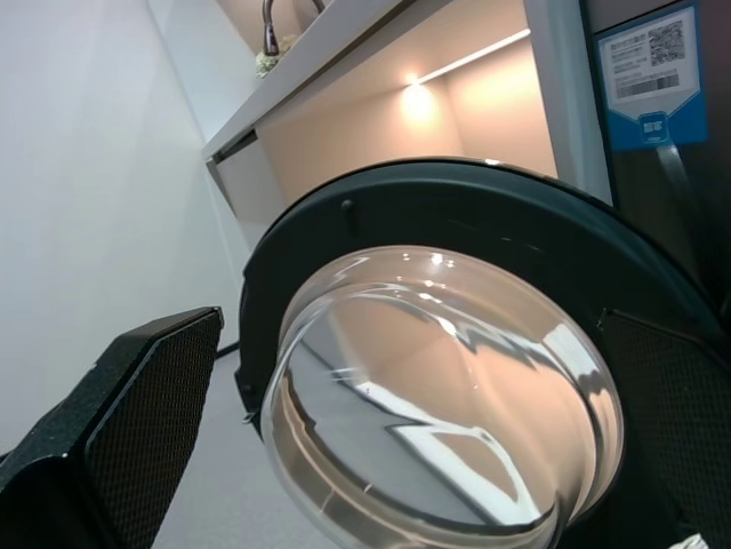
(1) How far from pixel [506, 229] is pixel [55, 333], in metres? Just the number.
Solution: 1.55
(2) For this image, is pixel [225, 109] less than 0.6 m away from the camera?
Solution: no
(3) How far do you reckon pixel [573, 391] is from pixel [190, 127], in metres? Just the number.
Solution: 1.46
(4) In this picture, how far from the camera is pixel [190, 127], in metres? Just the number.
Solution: 1.44
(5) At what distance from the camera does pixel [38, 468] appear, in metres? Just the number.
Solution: 0.06
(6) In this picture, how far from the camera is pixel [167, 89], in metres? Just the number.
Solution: 1.39
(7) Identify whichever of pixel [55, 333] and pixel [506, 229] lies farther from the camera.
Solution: pixel [55, 333]
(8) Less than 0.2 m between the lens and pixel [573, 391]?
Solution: no
